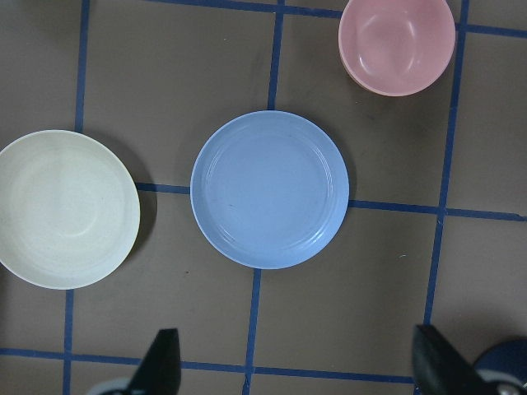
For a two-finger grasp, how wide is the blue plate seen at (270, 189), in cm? The physical width of the blue plate seen at (270, 189) comes out to 20.4 centimeters.
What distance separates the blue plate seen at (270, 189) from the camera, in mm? In camera coordinates, the blue plate seen at (270, 189) has a depth of 504 millimeters.
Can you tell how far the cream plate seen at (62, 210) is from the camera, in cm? The distance from the camera to the cream plate seen at (62, 210) is 49.7 centimeters.
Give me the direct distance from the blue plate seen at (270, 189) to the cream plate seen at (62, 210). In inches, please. The direct distance between the blue plate seen at (270, 189) and the cream plate seen at (62, 210) works out to 10.7 inches.
